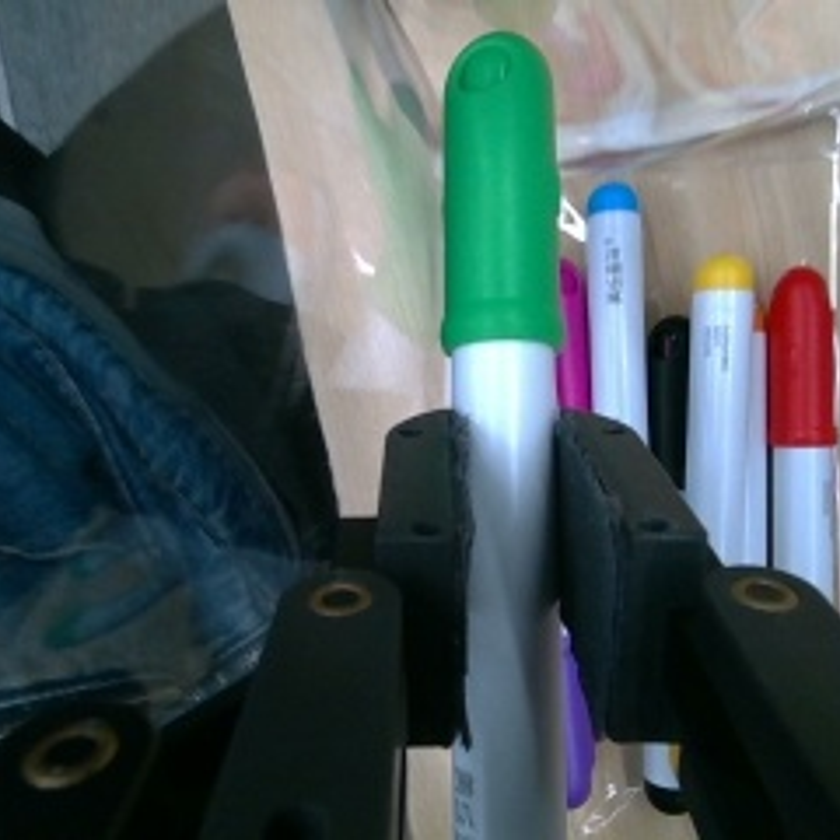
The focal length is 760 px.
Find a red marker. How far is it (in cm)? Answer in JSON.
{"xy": [799, 316], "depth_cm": 19.3}
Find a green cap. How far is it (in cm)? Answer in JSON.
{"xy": [498, 92], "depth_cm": 12.0}
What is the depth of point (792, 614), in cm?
6.9
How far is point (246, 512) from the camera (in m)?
0.297
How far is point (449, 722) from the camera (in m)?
0.079
